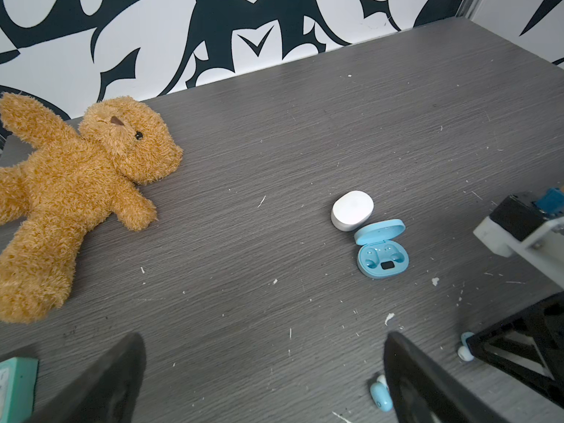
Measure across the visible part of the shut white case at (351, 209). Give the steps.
Actual size ≈ 6.3 cm
Endpoints: (333, 224), (370, 196)
Size in the image = √((370 − 333)² + (224 − 196)²) = 46 px
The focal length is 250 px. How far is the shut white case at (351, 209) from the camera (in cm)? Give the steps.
Distance = focal length × actual size / size in the image = 250 × 6.3 / 46 = 34.2 cm
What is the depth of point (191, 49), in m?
0.539
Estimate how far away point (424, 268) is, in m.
0.310
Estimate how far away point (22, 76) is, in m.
0.473
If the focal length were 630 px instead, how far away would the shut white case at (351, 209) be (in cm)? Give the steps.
Distance = focal length × actual size / size in the image = 630 × 6.3 / 46 = 86.3 cm
